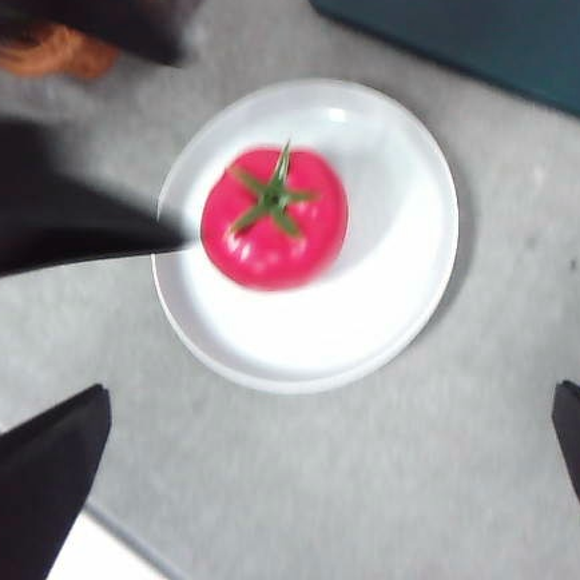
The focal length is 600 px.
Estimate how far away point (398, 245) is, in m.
0.35
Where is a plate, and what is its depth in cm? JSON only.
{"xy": [318, 336], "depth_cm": 34.6}
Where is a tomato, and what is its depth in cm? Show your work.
Position in the image: (274, 215)
Edge pixels: (202, 216), (346, 216)
Apparent size = 346 - 202 = 144 px
Real size ~ 7.9 cm
Depth = focal length * real size / apparent size = 600 * 7.9 / 144 = 32.9 cm
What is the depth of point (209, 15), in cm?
43.1
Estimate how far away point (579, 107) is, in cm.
34.2
